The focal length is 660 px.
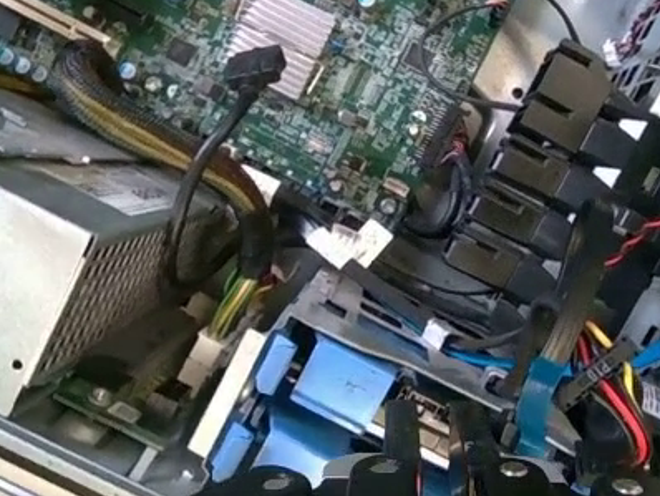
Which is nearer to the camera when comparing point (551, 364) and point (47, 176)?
point (551, 364)

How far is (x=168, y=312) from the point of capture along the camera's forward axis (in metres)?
0.31

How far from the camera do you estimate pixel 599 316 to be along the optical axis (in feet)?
0.80

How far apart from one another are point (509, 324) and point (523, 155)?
0.07m

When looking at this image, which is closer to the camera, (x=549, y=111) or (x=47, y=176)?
(x=47, y=176)

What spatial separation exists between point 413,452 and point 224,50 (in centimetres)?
26.0

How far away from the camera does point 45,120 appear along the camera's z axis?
312 mm

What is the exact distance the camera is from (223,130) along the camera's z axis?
0.835ft

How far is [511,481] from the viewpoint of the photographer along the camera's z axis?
0.10 m

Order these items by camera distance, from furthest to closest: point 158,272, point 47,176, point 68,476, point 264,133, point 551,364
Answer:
point 264,133 → point 158,272 → point 47,176 → point 68,476 → point 551,364

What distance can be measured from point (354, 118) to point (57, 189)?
0.517 feet

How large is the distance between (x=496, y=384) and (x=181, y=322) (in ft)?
0.50

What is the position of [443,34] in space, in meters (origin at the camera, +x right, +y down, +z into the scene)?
(0.057, -0.108, 0.323)

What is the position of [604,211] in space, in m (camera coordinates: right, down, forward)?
(0.082, -0.011, 0.190)

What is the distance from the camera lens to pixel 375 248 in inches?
10.96

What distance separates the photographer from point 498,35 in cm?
32.9

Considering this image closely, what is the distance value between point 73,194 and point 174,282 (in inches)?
2.60

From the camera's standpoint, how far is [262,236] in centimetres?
27.3

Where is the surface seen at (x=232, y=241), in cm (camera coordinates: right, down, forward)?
(-4.7, -0.3, 32.7)

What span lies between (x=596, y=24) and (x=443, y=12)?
3.20 inches

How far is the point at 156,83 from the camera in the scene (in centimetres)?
33.5

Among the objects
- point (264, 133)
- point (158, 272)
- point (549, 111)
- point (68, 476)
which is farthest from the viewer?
point (264, 133)
